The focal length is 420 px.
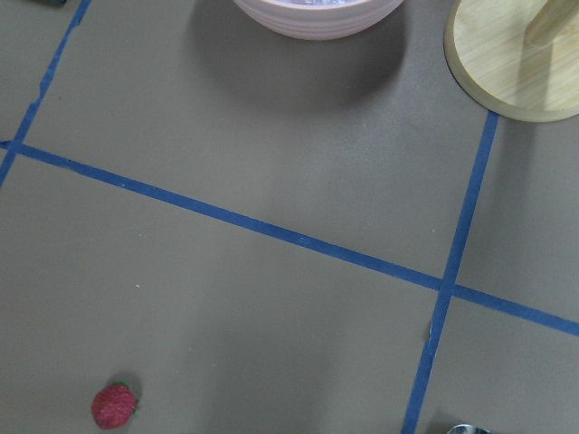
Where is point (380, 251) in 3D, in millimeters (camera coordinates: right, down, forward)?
(74, 30, 345)

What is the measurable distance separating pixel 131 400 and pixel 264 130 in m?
0.244

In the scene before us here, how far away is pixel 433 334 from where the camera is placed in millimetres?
330

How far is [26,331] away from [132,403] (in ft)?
0.369

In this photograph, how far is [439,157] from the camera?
1.174ft

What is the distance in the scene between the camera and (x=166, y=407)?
1.079 ft

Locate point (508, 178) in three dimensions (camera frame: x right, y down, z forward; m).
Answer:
(0.183, -0.031, 0.351)

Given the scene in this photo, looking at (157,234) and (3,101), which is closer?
(157,234)

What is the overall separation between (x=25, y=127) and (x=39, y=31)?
0.099 meters

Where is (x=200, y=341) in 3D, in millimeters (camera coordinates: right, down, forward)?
(-73, 102, 338)

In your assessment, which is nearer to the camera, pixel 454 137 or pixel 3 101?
pixel 454 137

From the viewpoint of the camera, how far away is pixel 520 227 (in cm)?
34.3

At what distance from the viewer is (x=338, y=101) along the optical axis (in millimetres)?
373

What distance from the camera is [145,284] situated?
349 mm

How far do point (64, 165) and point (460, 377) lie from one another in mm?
377

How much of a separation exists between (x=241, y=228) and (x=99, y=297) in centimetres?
13.0

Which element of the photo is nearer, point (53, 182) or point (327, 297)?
point (327, 297)

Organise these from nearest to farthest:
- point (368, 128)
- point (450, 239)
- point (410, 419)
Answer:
point (410, 419) → point (450, 239) → point (368, 128)

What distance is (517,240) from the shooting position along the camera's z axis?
13.41 inches

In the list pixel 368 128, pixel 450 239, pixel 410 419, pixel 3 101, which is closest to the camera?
pixel 410 419

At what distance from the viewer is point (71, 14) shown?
1.330ft

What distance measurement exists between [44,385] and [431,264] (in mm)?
328

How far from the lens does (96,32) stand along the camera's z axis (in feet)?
1.313
